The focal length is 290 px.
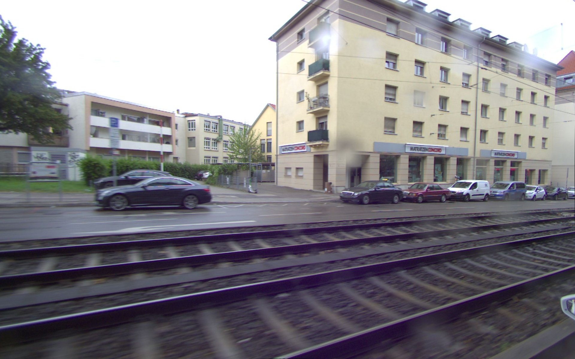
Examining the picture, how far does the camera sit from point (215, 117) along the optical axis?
56.1m

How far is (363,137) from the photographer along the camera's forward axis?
2499 cm

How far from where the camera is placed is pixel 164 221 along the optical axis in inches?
423

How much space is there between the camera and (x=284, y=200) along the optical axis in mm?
18396

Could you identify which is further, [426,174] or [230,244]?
[426,174]

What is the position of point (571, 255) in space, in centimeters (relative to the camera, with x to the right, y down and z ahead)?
(706, 178, 737)

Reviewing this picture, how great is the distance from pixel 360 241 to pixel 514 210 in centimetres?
1222

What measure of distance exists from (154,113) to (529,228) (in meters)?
49.9

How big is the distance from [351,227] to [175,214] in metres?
7.43

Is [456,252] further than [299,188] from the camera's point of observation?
No

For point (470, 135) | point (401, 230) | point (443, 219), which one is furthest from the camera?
point (470, 135)

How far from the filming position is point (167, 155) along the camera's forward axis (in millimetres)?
50494

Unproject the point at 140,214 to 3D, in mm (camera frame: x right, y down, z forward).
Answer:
(-6308, 1326, 12419)

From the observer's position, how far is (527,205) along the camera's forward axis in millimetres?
19734

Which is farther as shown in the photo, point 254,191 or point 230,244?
point 254,191

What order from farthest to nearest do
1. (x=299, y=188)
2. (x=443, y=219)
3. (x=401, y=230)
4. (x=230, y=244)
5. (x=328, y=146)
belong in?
1. (x=299, y=188)
2. (x=328, y=146)
3. (x=443, y=219)
4. (x=401, y=230)
5. (x=230, y=244)

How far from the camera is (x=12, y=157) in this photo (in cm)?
3501

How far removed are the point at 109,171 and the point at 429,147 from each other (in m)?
28.1

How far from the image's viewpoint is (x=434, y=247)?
24.5 ft

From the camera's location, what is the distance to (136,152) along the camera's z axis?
45.3m

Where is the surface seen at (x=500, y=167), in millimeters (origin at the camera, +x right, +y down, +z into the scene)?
(26343, -1753, 36784)

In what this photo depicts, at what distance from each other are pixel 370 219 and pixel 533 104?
41816 mm

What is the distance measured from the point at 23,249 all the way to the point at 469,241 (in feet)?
36.8
